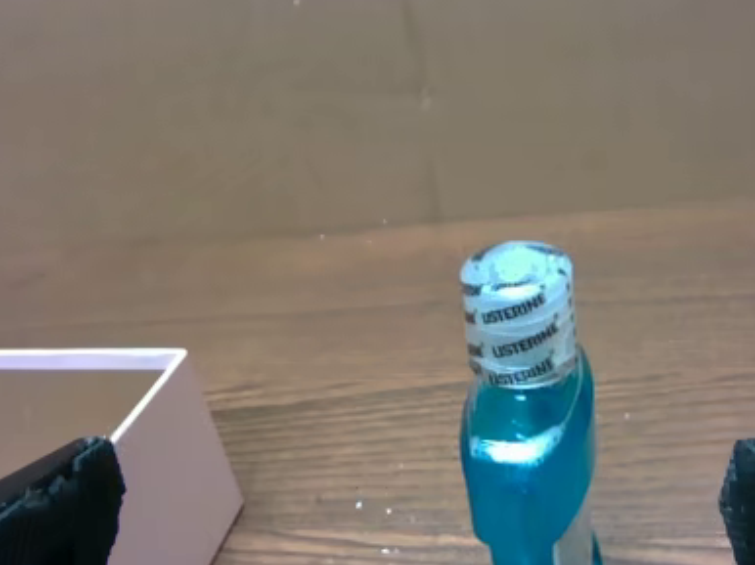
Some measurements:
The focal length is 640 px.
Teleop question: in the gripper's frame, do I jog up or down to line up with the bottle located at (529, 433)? down
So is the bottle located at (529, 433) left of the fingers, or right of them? right
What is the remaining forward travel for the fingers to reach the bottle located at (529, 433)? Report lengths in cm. 5
